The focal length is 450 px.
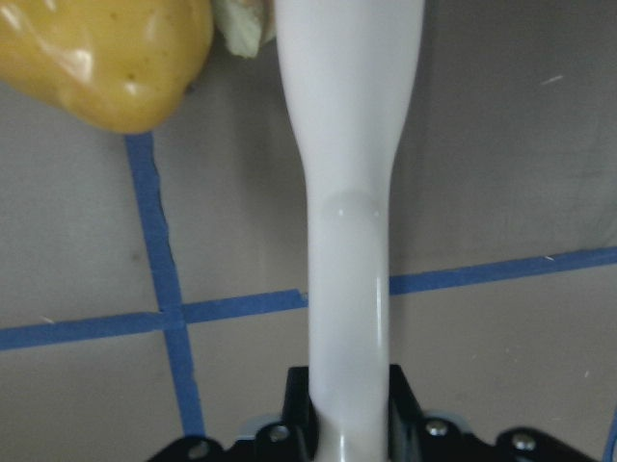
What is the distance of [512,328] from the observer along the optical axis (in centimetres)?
22.7

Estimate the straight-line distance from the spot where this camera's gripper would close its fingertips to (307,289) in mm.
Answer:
51

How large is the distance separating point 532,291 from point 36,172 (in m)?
0.22

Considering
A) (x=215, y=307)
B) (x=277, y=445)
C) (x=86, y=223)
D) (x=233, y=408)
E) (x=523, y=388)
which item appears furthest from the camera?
(x=523, y=388)

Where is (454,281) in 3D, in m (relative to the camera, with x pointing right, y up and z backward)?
(0.068, -0.023, -0.210)

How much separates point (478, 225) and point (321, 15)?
0.12 meters

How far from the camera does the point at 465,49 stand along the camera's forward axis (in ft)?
0.56

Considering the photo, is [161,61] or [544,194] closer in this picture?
[161,61]

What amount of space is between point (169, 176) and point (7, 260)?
0.07 m

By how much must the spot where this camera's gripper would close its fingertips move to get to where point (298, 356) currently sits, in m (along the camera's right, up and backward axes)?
(-0.017, 0.000, -0.048)

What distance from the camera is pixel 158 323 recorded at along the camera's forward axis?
0.19m

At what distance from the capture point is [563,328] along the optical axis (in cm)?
23.3

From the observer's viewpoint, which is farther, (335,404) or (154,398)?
(154,398)

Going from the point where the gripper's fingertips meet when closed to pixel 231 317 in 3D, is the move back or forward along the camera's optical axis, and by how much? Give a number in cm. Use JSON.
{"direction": "forward", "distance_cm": 3.4}

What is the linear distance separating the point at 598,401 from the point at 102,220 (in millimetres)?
283

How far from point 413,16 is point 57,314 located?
169mm

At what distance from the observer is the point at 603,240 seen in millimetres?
217

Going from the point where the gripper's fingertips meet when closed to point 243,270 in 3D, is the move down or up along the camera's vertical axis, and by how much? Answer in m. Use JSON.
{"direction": "up", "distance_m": 0.042}

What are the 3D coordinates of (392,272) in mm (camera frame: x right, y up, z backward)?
(37, -18, -201)

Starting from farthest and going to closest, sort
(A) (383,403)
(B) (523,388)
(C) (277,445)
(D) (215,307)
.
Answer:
(B) (523,388)
(D) (215,307)
(A) (383,403)
(C) (277,445)

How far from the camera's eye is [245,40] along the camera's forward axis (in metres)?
0.15

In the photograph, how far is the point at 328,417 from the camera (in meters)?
0.13

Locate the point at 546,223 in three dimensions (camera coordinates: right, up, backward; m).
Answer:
(0.110, 0.004, -0.207)

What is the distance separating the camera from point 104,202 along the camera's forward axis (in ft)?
0.55

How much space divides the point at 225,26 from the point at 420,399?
19.7cm

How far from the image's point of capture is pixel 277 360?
20.7 centimetres
